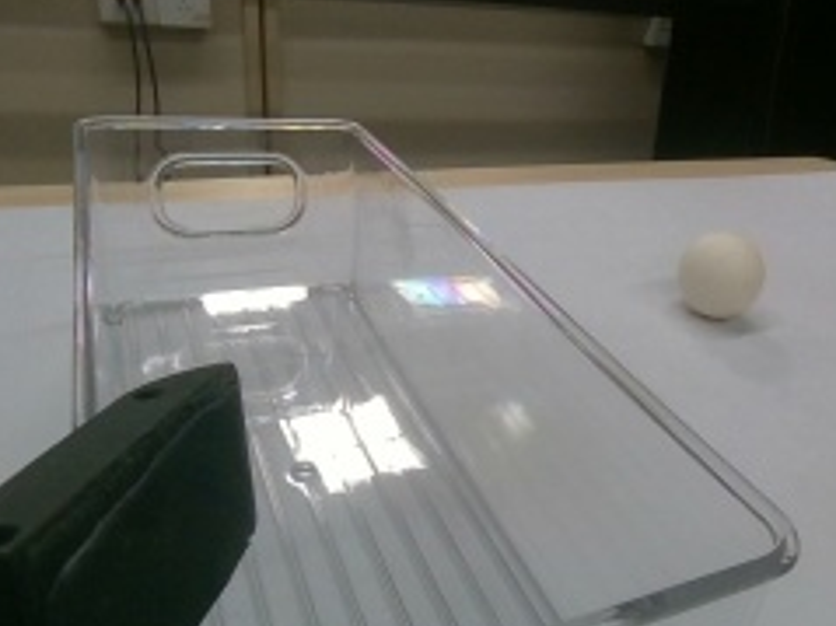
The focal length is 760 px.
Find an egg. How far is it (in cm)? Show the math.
Pixel: (722, 278)
Opposite edges: (722, 232), (722, 319)
Apparent span = 319 - 232 = 87 px
Actual span ≈ 4.0 cm
Distance = focal length * actual span / apparent span = 760 * 4.0 / 87 = 34.9 cm
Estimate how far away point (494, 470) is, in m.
0.227
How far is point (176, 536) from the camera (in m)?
0.068
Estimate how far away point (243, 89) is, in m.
1.425
